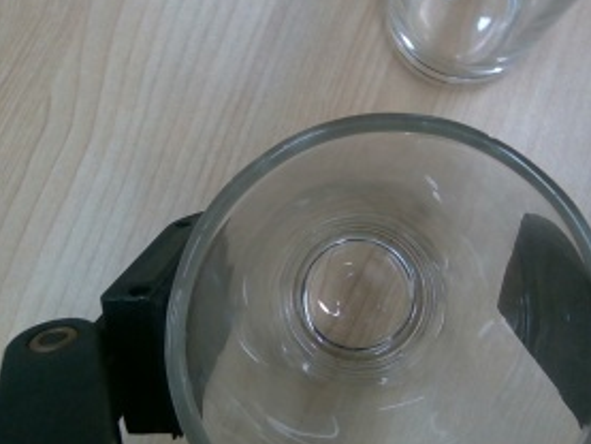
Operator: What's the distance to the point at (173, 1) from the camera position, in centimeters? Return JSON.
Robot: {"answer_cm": 18.5}
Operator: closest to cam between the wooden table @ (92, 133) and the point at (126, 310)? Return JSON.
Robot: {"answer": "point at (126, 310)"}
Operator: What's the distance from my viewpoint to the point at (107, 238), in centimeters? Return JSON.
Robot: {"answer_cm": 18.1}
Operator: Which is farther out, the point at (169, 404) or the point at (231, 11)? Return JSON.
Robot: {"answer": "point at (231, 11)"}
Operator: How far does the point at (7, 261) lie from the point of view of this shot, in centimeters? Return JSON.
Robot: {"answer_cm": 18.4}
